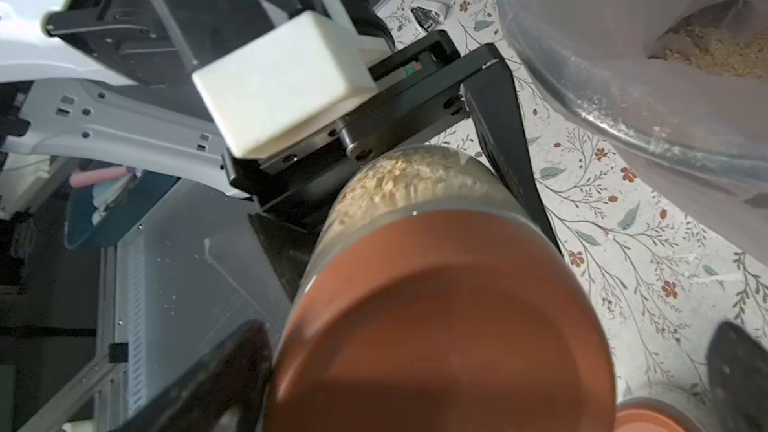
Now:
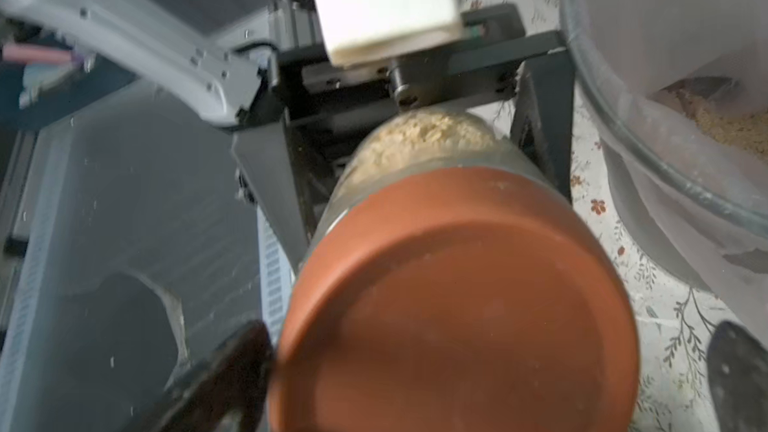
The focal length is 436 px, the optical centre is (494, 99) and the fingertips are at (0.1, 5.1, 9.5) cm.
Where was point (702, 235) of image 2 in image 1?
[708, 187]
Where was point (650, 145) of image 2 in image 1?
[607, 114]
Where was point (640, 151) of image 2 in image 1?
[596, 126]
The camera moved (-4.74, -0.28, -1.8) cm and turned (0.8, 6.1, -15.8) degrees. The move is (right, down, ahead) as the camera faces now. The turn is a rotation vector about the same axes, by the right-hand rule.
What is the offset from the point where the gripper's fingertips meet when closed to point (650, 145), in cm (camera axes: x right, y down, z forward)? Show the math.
In image 1: (607, 114)
Lens distortion: small
Without the rotation = (607, 114) rotated by (-0.8, -6.1, 15.8) degrees = (550, 143)
Shift in x = 550 − 650 = -100 px
Pixels from centre = 550 − 494 = 56 px
Depth = (focal length × move right − pixels from centre × move ahead) ÷ shift = (436 × (-4.74) − 56 × (-1.8)) ÷ (-100) = (-2066.64 − (-100.8)) ÷ (-100) = -1965.84 ÷ (-100) = 19.7 cm
Right of the camera ≈ 7.1 cm
Down from the camera ≈ 1.9 cm
From the fingertips = (right, down, depth) − fingertips = (7.1, 1.9, 19.7) − (0.1, 5.1, 9.5) = (7.0, -3.2, 10.2) cm
Would closing now pinch that exact spot? no
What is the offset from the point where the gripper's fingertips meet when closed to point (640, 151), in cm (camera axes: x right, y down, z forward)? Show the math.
In image 1: (596, 126)
Lens distortion: small
Without the rotation = (596, 126) rotated by (-0.8, -6.1, 15.8) degrees = (537, 152)
Shift in x = 537 − 640 = -103 px
Pixels from centre = 537 − 494 = 43 px
Depth = (focal length × move right − pixels from centre × move ahead) ÷ shift = (436 × (-4.74) − 43 × (-1.8)) ÷ (-103) = (-2066.64 − (-77.4)) ÷ (-103) = -1989.24 ÷ (-103) = 19.3 cm
Right of the camera ≈ 6.5 cm
Down from the camera ≈ 2.1 cm
From the fingertips = (right, down, depth) − fingertips = (6.5, 2.1, 19.3) − (0.1, 5.1, 9.5) = (6.4, -3.0, 9.8) cm
Would closing now pinch that exact spot? no
